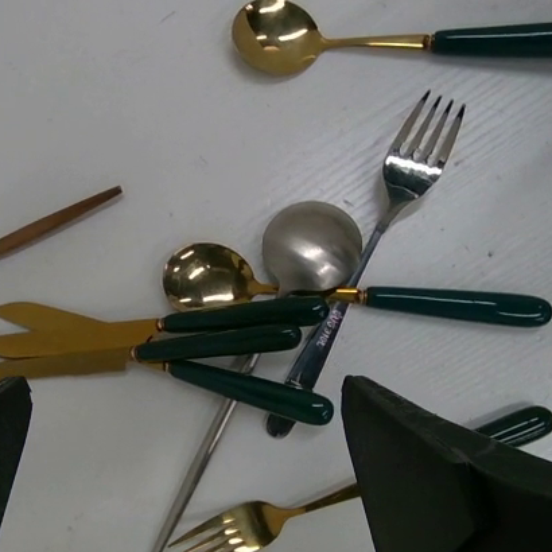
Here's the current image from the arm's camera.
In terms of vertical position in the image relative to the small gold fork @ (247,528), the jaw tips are further up.
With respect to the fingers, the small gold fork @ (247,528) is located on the right.
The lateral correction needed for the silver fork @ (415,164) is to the right.
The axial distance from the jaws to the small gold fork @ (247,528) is 0.7 centimetres.
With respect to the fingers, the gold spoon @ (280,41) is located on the right.
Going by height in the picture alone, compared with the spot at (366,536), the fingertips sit higher.
